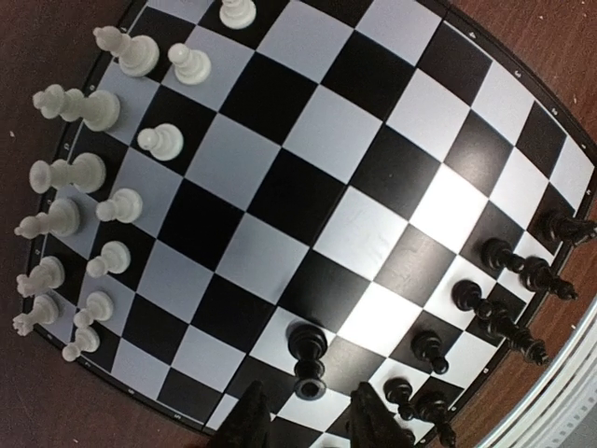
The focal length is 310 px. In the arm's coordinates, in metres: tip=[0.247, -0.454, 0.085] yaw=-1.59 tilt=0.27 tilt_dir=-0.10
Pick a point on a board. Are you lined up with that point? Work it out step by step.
Board: pixel (369, 139)
Where the gripper would land: (307, 334)
Gap right in the picture ≈ 0.027 m
Gap up in the picture ≈ 0.087 m
Picture right, in the arm's axes = (cos(yaw), sin(yaw)) = (cos(-1.59), sin(-1.59)) = (-0.019, -1.000)
Picture up, in the arm's axes = (-sin(yaw), cos(yaw)) = (1.000, -0.019)
Move = gap right · picture right + gap up · picture up = 0.027 · (-0.019, -1.000) + 0.087 · (1.000, -0.019) = (0.086, -0.029) m
Target = tip + move = (0.247, -0.454) + (0.086, -0.029) = (0.333, -0.483) m
Distance to move = √(0.086² + (-0.029)²) = 0.091 m
Lined up (within 0.02 m)? 0.091 ≥ 0.02, so no
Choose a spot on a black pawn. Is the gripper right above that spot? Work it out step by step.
Black pawn: pixel (425, 345)
Where the gripper would land: (307, 334)
Gap right in the picture ≈ 0.059 m
Gap up in the picture ≈ -0.011 m
Picture right, in the arm's axes = (cos(yaw), sin(yaw)) = (cos(-1.59), sin(-1.59)) = (-0.019, -1.000)
Picture up, in the arm's axes = (-sin(yaw), cos(yaw)) = (1.000, -0.019)
Move = gap right · picture right + gap up · picture up = 0.059 · (-0.019, -1.000) + (-0.011) · (1.000, -0.019) = (-0.012, -0.059) m
Target = tip + move = (0.247, -0.454) + (-0.012, -0.059) = (0.235, -0.513) m
Distance to move = √((-0.012)² + (-0.059)²) = 0.060 m
Lined up (within 0.02 m)? 0.060 ≥ 0.02, so no
